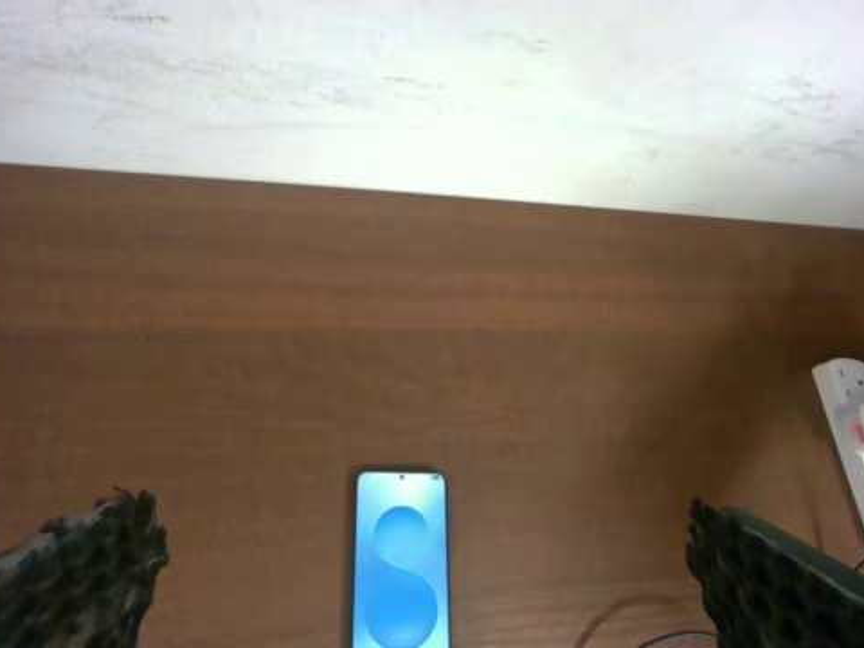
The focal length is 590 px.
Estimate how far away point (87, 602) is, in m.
0.079
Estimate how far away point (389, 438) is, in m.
0.496
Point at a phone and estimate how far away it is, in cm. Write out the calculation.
Position in the image: (398, 524)
Endpoints: (355, 559), (447, 559)
Apparent size = 447 - 355 = 92 px
Physical size ≈ 7.2 cm
Depth = focal length × physical size / apparent size = 590 × 7.2 / 92 = 46.2 cm
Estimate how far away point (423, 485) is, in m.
0.479
